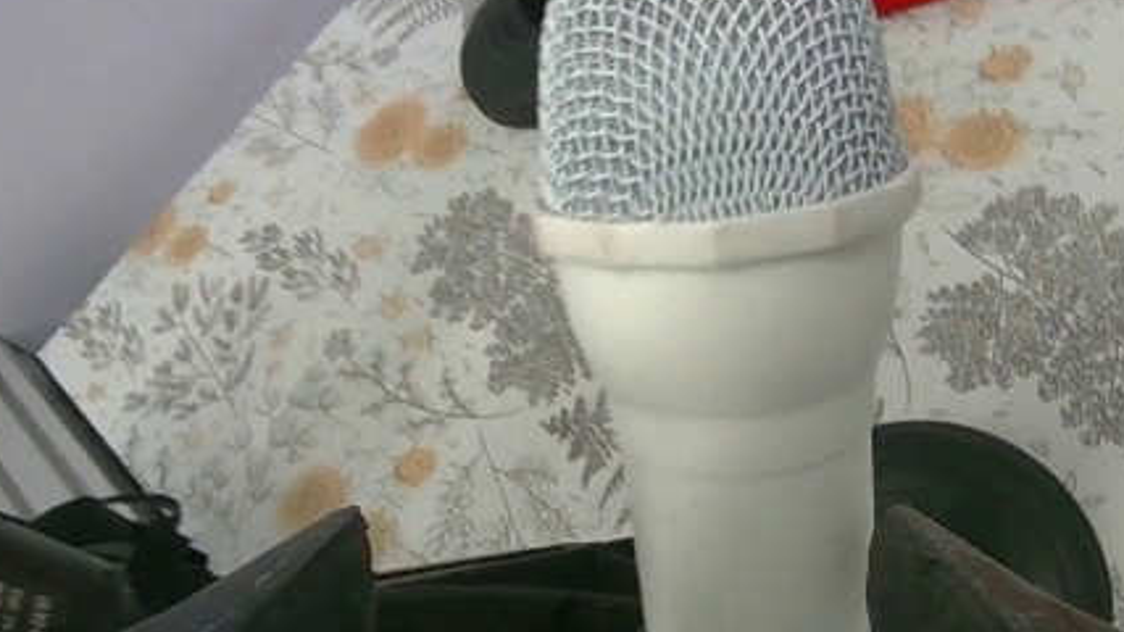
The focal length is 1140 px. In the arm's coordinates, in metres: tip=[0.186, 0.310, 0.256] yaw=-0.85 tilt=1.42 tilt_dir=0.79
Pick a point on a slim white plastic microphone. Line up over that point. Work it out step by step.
Slim white plastic microphone: pixel (733, 185)
Spot straight below the gripper: (649, 561)
Error right in the image: about 0.029 m
Error up in the image: about 0.025 m
Image right, in the arm's axes = (cos(yaw), sin(yaw)) = (cos(-0.85), sin(-0.85)) = (0.660, -0.751)
Image up, in the arm's axes = (-sin(yaw), cos(yaw)) = (0.751, 0.660)
Move = error right * image right + error up * image up = 0.029 * (0.660, -0.751) + 0.025 * (0.751, 0.660) = (0.038, -0.005) m
Target = tip + move = (0.186, 0.310) + (0.038, -0.005) = (0.224, 0.305) m
Length of the move = sqrt(0.038^2 + (-0.005)^2) = 0.038 m
Lined up before moving (within 0.02 m)? 0.038 >= 0.02, so no
